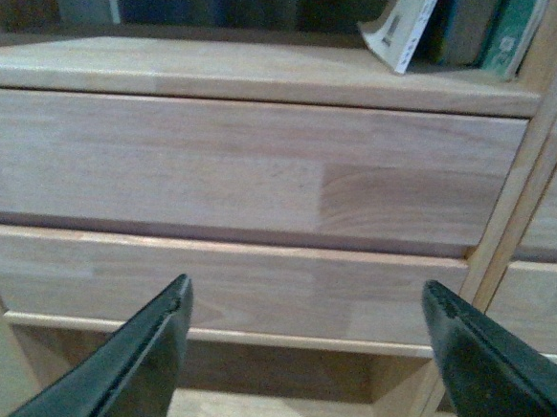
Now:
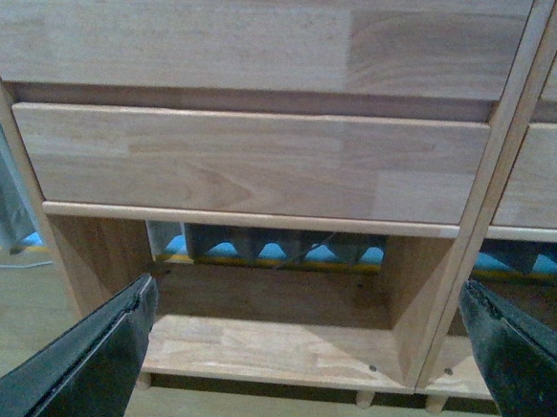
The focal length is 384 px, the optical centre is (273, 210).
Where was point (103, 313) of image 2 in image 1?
on the gripper
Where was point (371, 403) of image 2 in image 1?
out of view
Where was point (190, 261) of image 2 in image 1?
hidden
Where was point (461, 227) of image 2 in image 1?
hidden
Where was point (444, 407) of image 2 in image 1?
out of view
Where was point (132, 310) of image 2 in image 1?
on the gripper
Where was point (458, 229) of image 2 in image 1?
hidden
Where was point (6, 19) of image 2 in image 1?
out of view
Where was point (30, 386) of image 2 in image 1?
on the gripper
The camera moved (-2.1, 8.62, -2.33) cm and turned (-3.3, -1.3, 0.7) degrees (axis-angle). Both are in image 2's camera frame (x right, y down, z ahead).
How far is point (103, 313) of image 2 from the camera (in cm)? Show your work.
Match in image 1: it moves with the camera, so can't triangulate
Estimated depth ≈ 8.2 cm
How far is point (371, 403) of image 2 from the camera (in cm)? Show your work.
Match in image 1: out of view, so can't triangulate
Estimated depth ≈ 73.9 cm
